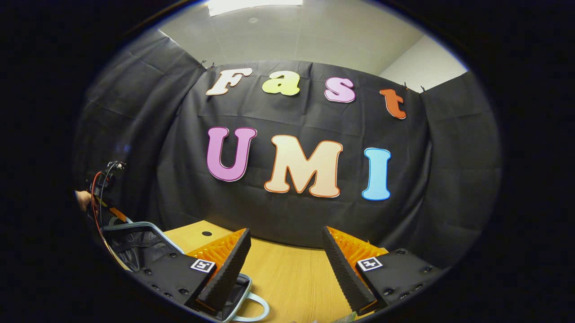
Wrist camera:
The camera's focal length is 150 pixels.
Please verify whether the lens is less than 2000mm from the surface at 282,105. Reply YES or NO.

YES.

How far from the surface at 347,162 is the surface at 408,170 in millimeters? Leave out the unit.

398

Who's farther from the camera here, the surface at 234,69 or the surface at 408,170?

surface at 234,69

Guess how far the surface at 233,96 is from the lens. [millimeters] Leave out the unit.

752

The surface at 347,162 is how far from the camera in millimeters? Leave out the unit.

666

